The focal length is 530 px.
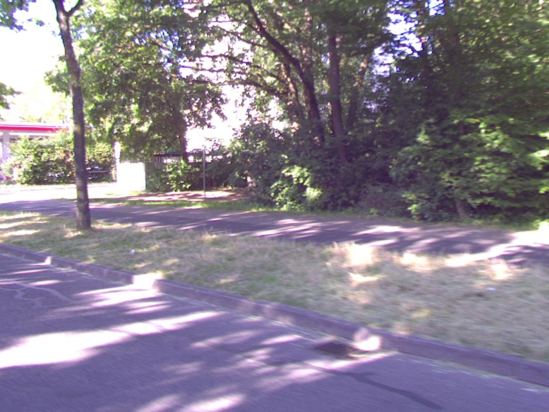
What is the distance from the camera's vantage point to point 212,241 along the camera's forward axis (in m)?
9.81

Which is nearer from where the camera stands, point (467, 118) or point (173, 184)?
point (467, 118)

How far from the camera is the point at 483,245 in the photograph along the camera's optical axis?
27.9 ft

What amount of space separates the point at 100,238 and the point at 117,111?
14.7 m

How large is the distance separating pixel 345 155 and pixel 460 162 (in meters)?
5.75

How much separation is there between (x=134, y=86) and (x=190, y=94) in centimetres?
312

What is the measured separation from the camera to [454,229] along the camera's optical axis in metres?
10.1

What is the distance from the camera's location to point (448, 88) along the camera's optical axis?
11.4m

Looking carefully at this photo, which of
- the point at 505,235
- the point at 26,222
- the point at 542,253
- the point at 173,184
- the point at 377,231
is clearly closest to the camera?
the point at 542,253

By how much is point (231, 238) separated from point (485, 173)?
5624 millimetres

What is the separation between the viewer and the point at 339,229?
1107cm

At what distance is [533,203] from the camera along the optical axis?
11299mm

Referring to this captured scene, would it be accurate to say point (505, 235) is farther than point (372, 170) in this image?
No

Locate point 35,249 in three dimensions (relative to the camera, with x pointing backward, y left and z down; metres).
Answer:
(-10.35, 4.57, 0.79)

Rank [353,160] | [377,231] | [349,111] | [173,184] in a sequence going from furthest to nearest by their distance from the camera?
1. [173,184]
2. [349,111]
3. [353,160]
4. [377,231]

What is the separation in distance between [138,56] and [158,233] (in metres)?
13.3

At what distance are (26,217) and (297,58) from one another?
989 centimetres

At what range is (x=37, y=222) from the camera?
1420 cm

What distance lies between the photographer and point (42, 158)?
37.7m

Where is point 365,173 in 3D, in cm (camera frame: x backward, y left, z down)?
(-1581, -276, -96)

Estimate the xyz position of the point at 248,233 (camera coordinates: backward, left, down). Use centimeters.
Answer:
(-1026, 50, 51)

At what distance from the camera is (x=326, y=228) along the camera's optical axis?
36.4 ft

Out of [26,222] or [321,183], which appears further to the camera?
[321,183]
